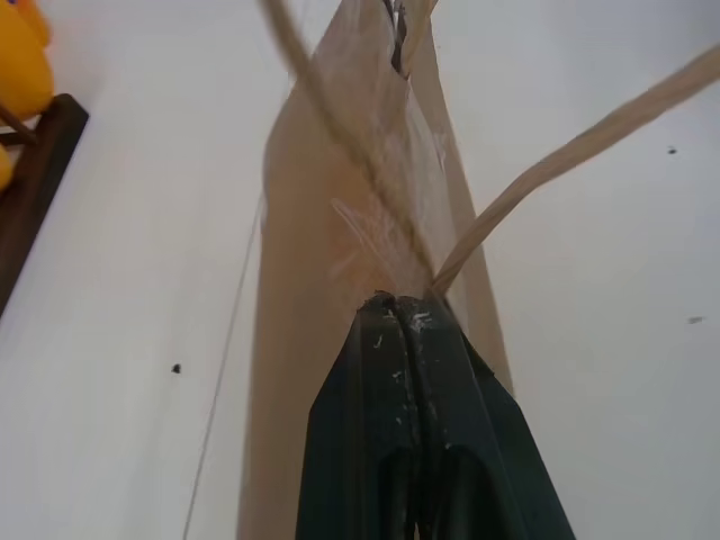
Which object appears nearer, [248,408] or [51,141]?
[248,408]

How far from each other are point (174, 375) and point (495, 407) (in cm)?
20.8

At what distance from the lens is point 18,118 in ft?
1.008

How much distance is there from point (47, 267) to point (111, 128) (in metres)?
0.115

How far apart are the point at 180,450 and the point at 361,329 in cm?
18.2

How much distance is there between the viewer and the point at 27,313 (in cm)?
27.4

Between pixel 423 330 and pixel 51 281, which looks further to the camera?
pixel 51 281

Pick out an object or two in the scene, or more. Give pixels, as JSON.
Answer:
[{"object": "loop handle", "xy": [561, 158]}]

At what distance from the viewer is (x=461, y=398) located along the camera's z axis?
6.3cm

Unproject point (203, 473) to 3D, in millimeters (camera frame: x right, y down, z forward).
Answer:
(-74, 95, 209)

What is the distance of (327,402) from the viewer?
0.221 ft

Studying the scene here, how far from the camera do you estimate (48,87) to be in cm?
31.5

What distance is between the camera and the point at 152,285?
26.2 centimetres

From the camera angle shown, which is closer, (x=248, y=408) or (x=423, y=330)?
(x=423, y=330)

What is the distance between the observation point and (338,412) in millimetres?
65

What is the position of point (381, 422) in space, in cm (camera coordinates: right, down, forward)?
(0.3, 2.0, 6.0)

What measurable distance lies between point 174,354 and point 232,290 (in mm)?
46

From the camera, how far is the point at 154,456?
217mm
